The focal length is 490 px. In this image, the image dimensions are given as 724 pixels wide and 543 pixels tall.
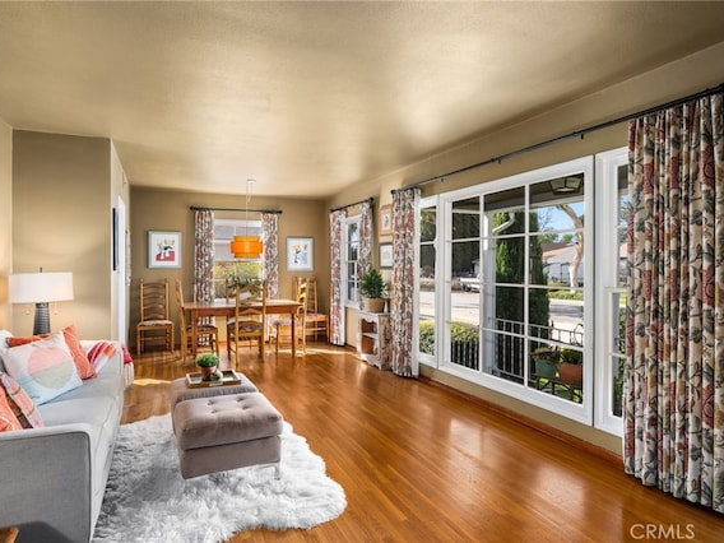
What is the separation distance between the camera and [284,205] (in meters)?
8.69

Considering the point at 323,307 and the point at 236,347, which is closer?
the point at 236,347

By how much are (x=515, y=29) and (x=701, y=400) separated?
223 cm

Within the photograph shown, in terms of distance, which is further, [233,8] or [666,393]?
[666,393]

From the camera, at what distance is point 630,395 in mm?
3078

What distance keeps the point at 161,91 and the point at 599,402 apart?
377cm

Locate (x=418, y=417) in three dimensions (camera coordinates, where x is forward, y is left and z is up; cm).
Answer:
(433, -50, -129)

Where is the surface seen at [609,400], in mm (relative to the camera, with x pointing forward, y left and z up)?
(3471, -1755, -916)

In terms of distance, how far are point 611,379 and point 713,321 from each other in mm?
955

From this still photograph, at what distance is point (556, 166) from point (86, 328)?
4.40m

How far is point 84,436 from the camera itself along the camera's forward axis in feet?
6.67

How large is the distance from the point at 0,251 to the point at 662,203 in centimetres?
490

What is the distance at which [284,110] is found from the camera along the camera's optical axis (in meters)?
3.80

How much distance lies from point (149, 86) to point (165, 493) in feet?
8.45

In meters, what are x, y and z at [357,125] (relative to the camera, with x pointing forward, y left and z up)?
(4.23, 0.04, 1.26)

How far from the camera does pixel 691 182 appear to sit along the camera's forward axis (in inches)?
109

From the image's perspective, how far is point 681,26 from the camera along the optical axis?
250 centimetres

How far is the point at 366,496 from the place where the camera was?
2.83 m

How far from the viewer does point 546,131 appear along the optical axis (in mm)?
3938

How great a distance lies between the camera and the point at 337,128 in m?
4.30

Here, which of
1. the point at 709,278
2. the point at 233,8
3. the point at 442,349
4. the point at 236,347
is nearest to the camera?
the point at 233,8

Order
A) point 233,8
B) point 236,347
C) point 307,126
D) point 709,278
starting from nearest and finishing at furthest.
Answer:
point 233,8 → point 709,278 → point 307,126 → point 236,347

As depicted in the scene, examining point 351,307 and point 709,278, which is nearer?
point 709,278
